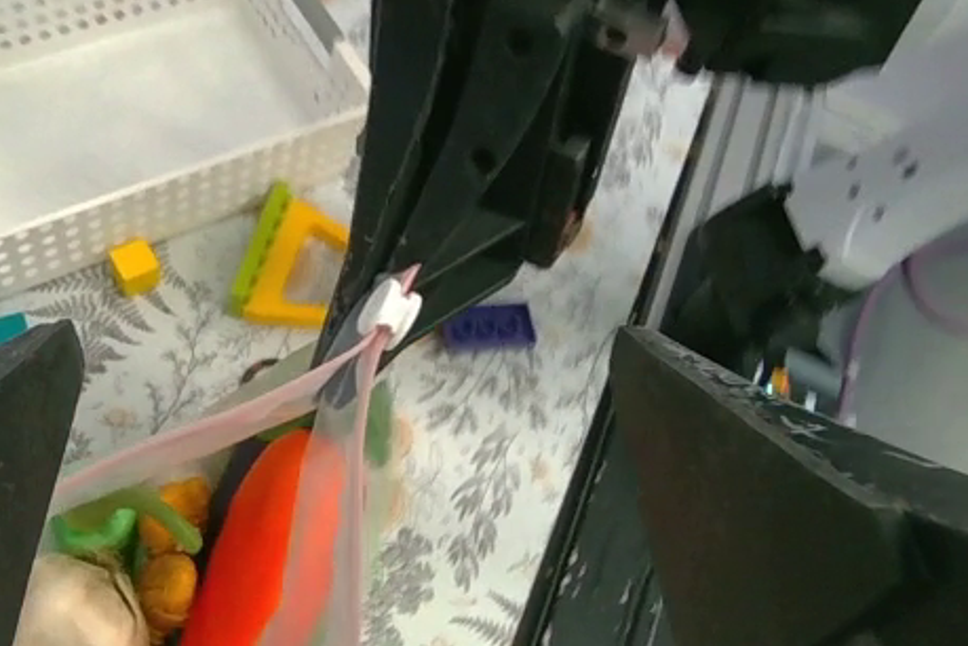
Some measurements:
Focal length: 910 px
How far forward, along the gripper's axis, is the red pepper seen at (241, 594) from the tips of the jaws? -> Something like 0.6 in.
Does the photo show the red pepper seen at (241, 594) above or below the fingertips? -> The red pepper seen at (241, 594) appears below the fingertips in the photo.
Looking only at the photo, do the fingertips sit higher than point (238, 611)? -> Yes.
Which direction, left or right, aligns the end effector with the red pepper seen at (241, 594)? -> Left, I think.
